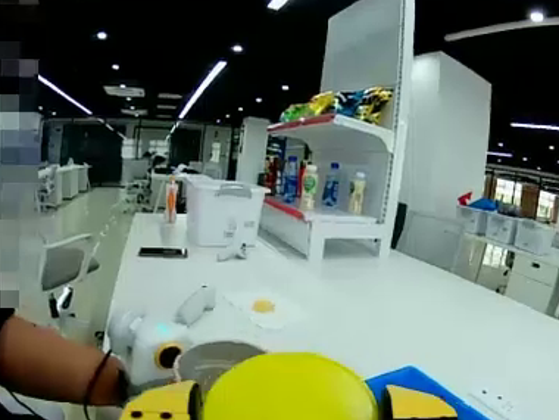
What is the depth value of the white bin located at <221, 211> (centimetres)? No need to be exact. Number only.
114
Compare the depth of the spot at pixel <362, 404> and the white table located at <399, 326>; which is closer to the camera?
spot at pixel <362, 404>
Compared with the spot at pixel <453, 84>, is the spot at pixel <309, 268> farther from the camera? Reply YES or NO.
NO
From the white table located at <399, 326>, how far is the spot at pixel <362, 404> (centimetres)? No need to be exact. Number only.
65
depth from camera for the spot at pixel <396, 261>
Use centimetres. No need to be exact. Number only.
122
How much distance lies between the white bin located at <221, 211> and the spot at pixel <433, 127>, point to point (centimetres)? No need to be exact. Number only.
236
